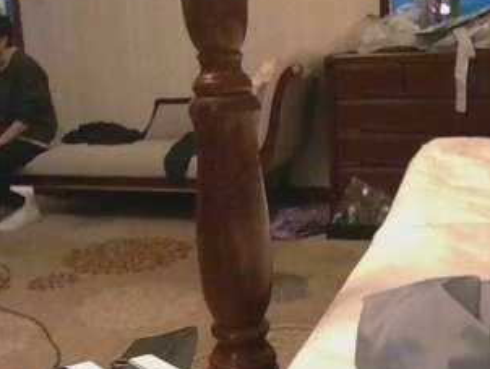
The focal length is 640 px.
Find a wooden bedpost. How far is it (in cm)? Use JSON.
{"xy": [234, 249], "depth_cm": 81.6}
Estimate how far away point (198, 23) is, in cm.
75.7
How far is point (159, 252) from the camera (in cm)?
302.8
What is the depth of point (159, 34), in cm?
406.1
